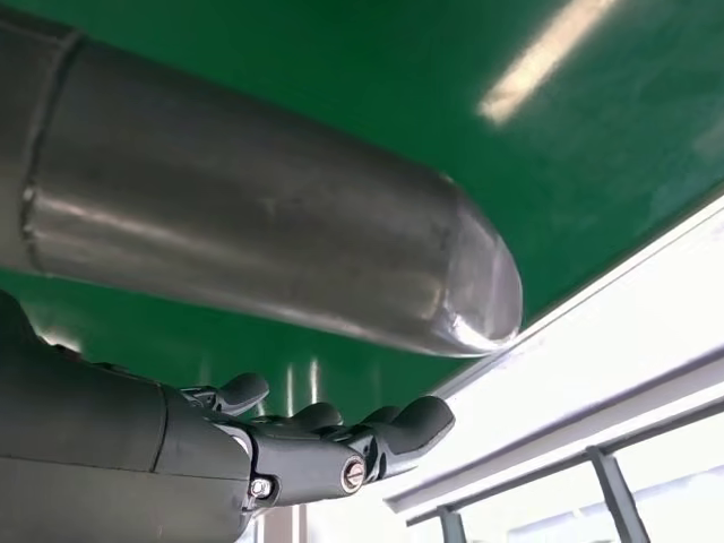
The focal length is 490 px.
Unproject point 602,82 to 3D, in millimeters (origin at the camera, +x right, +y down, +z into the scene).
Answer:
(218, -173, 466)

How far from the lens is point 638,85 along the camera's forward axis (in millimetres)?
475

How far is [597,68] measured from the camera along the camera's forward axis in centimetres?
45.5

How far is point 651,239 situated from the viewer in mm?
647

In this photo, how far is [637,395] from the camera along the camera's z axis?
2.439 m

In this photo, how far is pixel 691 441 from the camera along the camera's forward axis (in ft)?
7.919

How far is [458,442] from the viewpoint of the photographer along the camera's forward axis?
2.807 m

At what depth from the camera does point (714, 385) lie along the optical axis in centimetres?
222.0

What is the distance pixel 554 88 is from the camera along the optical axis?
1.523 ft

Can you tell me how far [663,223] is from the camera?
0.630 metres
